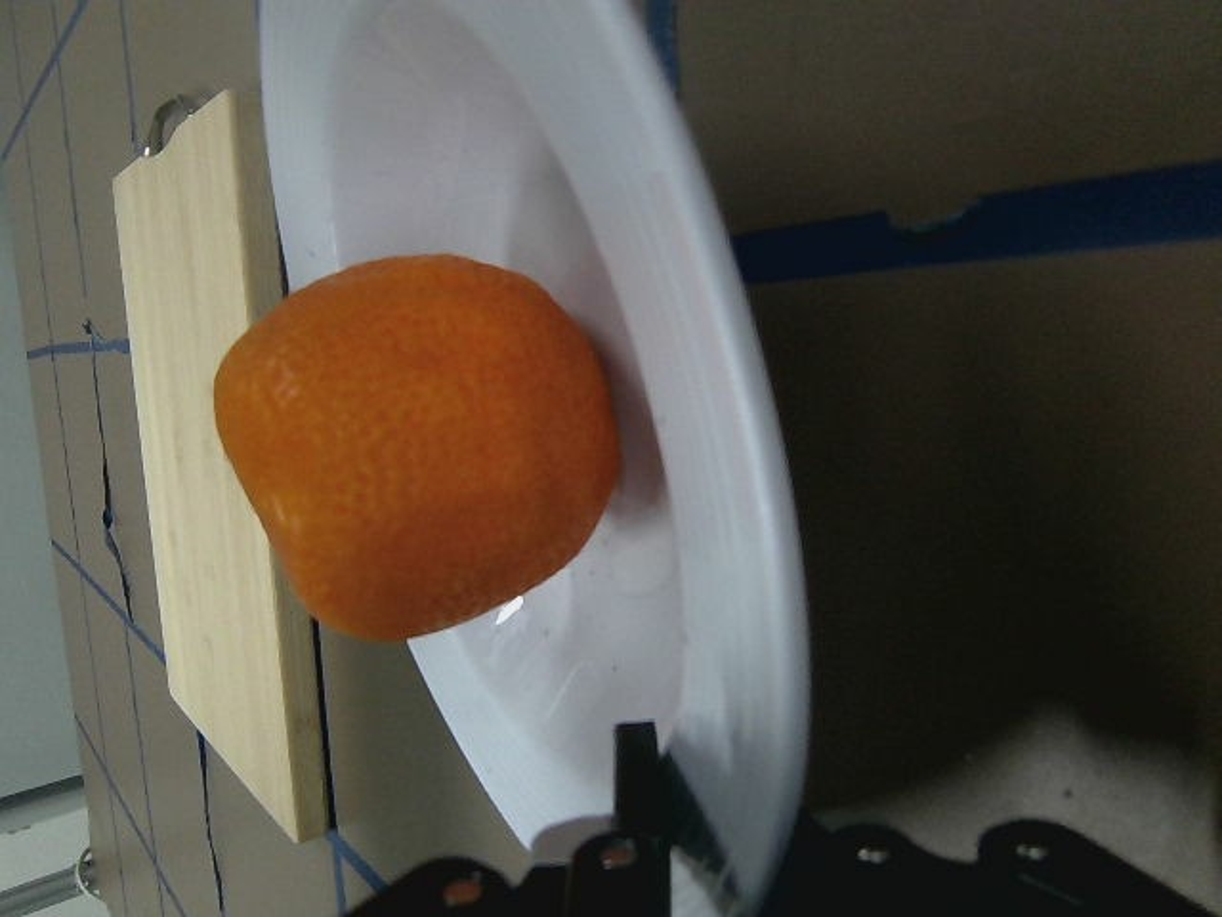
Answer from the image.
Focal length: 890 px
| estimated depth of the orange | 15.2 centimetres. |
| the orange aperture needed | 6.9 centimetres. |
